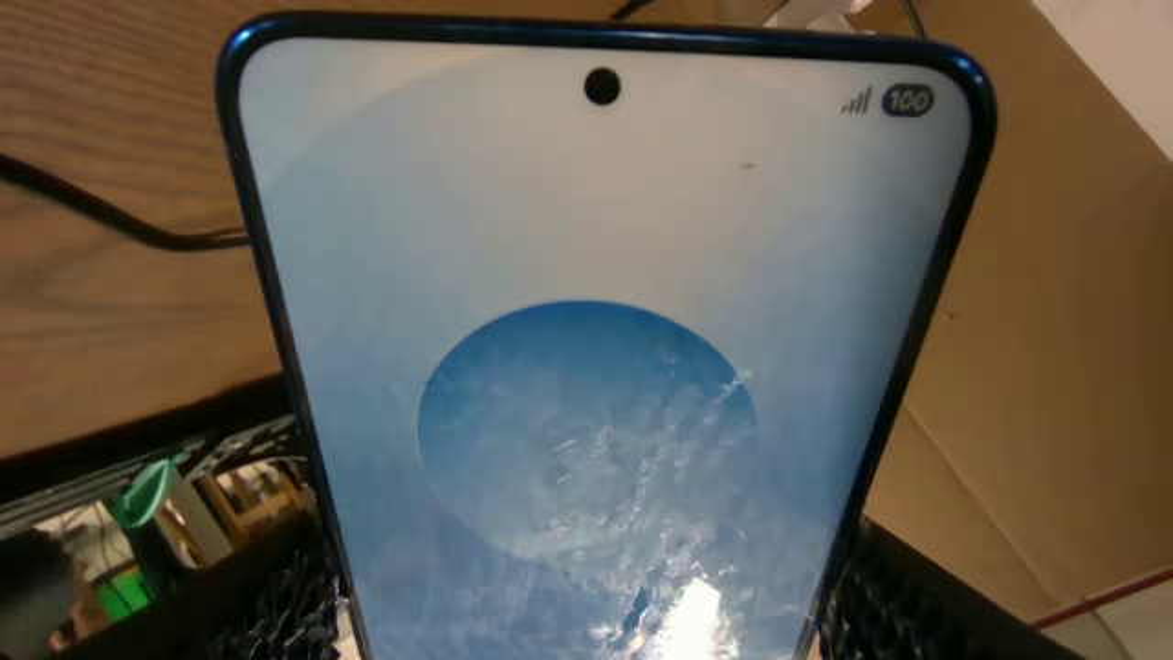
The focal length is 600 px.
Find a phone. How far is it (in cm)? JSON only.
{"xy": [605, 226], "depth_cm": 6.4}
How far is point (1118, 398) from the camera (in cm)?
72.6
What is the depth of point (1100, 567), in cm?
75.8
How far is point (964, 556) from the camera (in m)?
0.818
